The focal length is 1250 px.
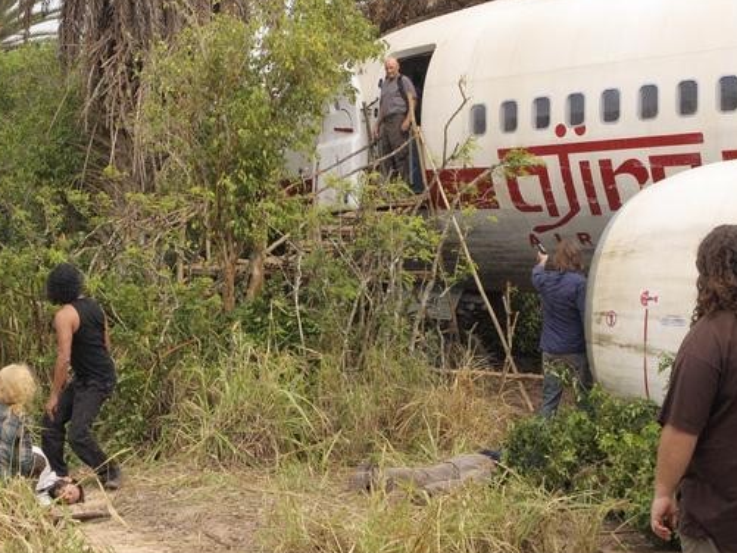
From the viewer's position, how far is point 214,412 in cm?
1066

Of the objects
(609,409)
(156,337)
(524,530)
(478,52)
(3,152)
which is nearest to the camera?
(524,530)

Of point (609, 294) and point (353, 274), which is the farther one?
point (353, 274)

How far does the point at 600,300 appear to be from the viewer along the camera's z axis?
10.2 meters

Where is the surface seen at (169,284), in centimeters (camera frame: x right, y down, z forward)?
(-188, 8, 1182)

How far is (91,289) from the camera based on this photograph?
11370mm

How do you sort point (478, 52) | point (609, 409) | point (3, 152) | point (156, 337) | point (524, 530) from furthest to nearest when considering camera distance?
point (3, 152)
point (478, 52)
point (156, 337)
point (609, 409)
point (524, 530)

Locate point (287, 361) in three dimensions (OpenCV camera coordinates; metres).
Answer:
(-0.73, 0.77, 11.34)

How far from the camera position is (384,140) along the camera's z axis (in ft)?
50.6

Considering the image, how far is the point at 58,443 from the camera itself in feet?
31.1

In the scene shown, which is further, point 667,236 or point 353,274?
point 353,274

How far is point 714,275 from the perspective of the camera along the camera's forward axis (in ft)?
15.3

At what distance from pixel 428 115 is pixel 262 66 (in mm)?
3586

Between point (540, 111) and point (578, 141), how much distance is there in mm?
669

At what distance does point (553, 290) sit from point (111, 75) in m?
9.18

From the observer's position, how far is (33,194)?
55.4ft

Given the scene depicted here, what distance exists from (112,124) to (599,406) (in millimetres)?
10479

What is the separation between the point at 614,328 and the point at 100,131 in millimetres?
10780

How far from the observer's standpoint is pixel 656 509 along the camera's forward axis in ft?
15.0

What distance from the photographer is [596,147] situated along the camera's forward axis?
1397cm

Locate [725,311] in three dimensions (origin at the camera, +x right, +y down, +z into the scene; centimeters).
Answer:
(130, 13, 460)

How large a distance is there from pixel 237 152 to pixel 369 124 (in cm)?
382

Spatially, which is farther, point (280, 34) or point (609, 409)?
point (280, 34)
